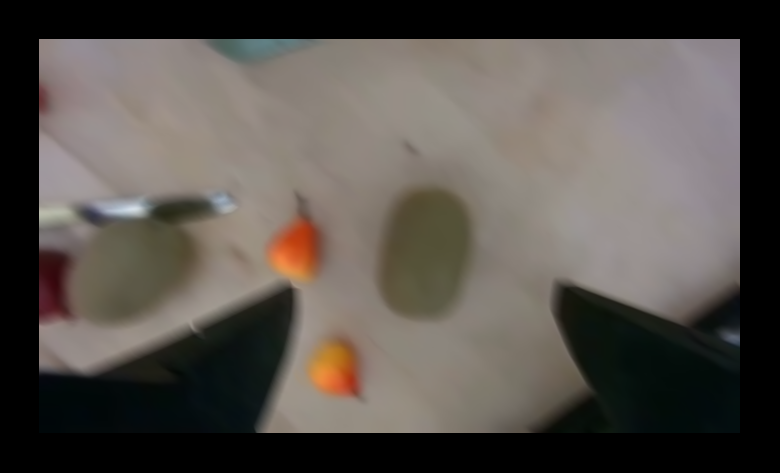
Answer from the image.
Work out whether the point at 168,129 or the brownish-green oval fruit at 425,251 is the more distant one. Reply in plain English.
Of the point at 168,129 and the brownish-green oval fruit at 425,251, the more distant from the viewpoint is the point at 168,129.
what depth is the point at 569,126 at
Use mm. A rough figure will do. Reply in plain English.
Seen from the camera, the point at 569,126 lies at a depth of 192 millimetres.
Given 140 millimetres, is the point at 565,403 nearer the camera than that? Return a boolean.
False
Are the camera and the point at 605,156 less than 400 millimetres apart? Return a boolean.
True
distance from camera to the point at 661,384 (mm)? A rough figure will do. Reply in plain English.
From the lens, the point at 661,384 is about 70 millimetres away.
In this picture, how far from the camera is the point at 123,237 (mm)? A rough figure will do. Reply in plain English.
The scene depth at the point at 123,237 is 198 millimetres.
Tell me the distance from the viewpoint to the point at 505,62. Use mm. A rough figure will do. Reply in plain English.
The camera is separated from the point at 505,62 by 189 millimetres.
